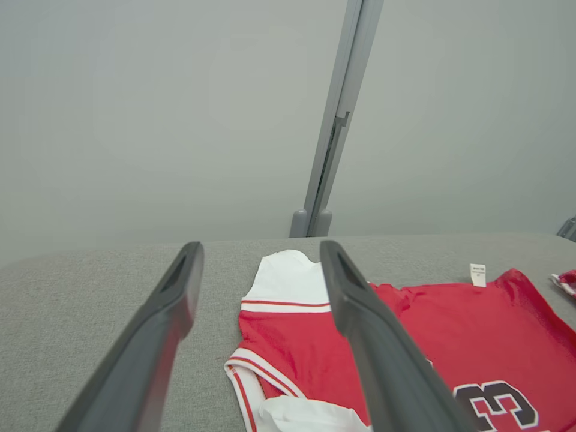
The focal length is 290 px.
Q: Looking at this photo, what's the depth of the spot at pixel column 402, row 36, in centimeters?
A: ~63cm
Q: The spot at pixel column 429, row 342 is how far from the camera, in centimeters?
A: ~32cm
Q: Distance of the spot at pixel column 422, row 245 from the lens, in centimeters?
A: ~52cm
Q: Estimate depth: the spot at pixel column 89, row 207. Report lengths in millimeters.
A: ~651mm
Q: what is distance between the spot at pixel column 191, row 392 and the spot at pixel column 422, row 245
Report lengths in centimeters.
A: ~43cm
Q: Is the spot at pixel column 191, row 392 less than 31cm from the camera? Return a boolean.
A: true
